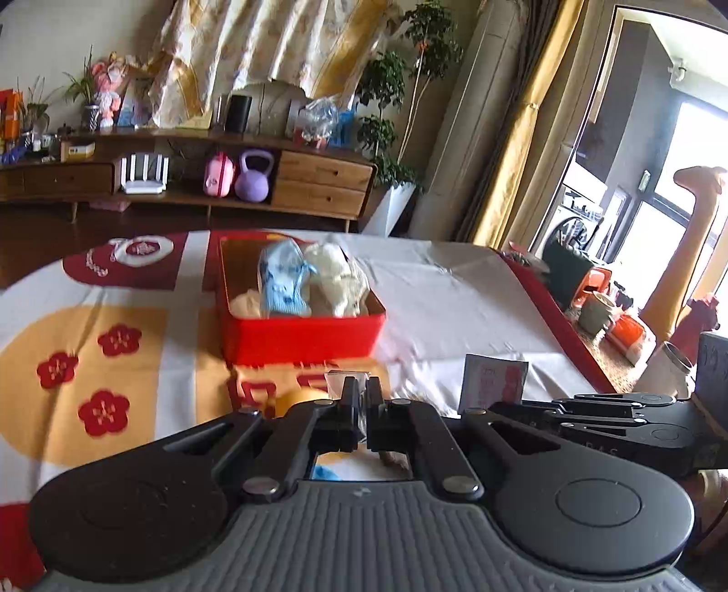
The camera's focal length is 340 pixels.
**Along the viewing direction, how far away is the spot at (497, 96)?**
Estimated at 60.1 inches.

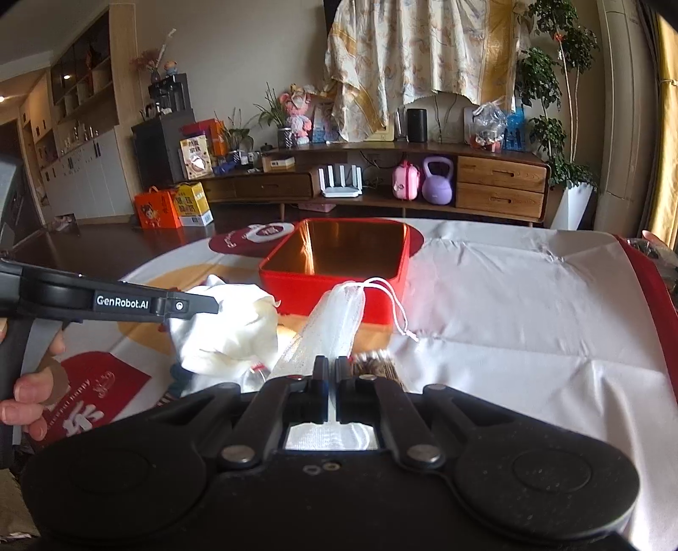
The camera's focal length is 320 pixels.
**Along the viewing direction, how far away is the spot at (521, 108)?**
Estimated at 51.5 inches.

